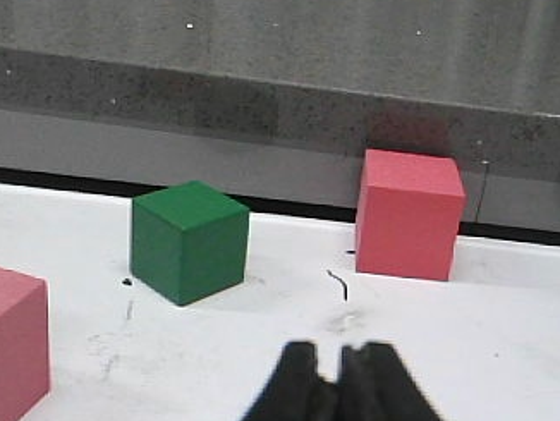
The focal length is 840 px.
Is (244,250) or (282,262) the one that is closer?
(244,250)

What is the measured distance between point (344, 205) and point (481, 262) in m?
0.103

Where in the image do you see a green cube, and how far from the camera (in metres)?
[189, 241], 0.457 metres

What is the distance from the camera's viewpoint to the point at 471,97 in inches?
22.21

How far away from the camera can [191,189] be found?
1.622ft

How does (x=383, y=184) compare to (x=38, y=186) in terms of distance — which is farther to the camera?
(x=38, y=186)

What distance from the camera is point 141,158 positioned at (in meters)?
0.585

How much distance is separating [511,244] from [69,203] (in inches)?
11.85

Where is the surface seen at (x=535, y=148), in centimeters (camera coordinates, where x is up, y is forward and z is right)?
(4.1, 55.3, 17.1)

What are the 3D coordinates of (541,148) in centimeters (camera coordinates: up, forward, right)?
(4.1, 55.2, 17.5)

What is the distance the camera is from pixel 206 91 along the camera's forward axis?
55.7cm

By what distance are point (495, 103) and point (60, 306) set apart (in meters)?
0.302

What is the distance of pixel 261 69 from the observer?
0.571 metres

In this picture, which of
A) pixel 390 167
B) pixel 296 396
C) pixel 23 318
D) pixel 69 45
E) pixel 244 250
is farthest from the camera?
pixel 69 45

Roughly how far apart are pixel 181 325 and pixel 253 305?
4.5 centimetres

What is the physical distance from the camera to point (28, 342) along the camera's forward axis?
1.216 feet

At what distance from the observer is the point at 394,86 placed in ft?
1.855

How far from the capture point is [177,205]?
1.558 ft
